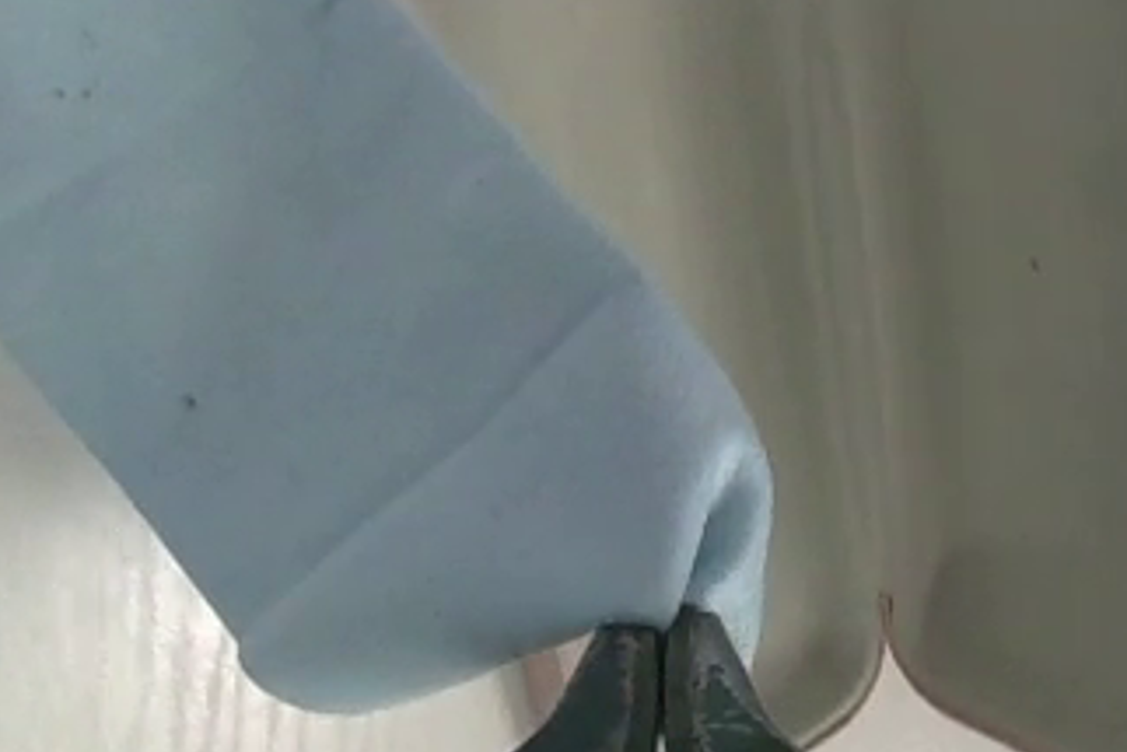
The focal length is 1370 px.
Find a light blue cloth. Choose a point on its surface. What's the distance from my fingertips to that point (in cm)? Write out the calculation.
Where the fingertips would meet: at (663, 632), depth: about 14.9 cm
Light blue cloth: at (407, 414), depth: about 14.7 cm
Ahead = object depth - fingertip depth = 14.7 - 14.9 = -0.2 cm
Right of the fingertips: about -2.7 cm
Down from the fingertips: about -2.4 cm
Distance = sqrt(ahead^2 + right^2 + down^2) = sqrt((-0.2)^2 + (-2.7)^2 + (-2.4)^2) = 3.6 cm
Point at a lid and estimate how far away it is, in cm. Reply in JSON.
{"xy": [936, 159], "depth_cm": 21.8}
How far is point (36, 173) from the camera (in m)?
0.152
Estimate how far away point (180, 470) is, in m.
0.150
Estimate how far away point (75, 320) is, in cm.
15.3
